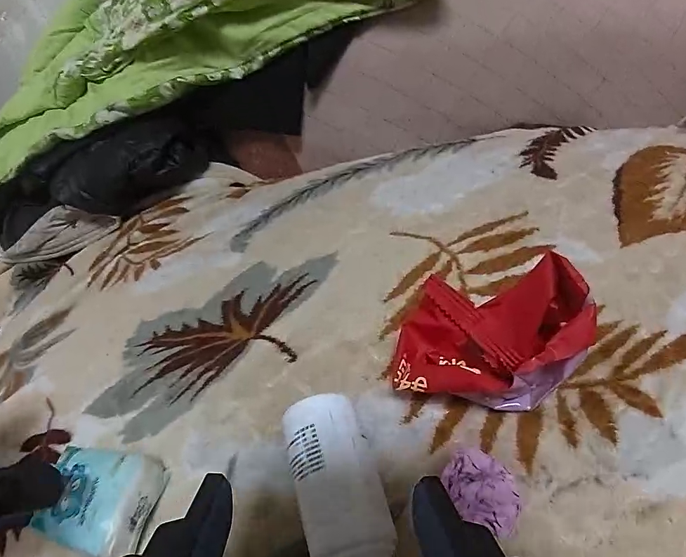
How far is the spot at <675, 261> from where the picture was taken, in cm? Roughly 18.0cm
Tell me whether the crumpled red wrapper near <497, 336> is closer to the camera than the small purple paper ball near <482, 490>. Nope
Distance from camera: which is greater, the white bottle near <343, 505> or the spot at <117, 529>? The spot at <117, 529>
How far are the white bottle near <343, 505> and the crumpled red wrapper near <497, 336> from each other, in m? Roughly 0.081m
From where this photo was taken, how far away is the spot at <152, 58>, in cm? Roughly 39.4cm
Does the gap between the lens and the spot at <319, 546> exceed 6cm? Yep
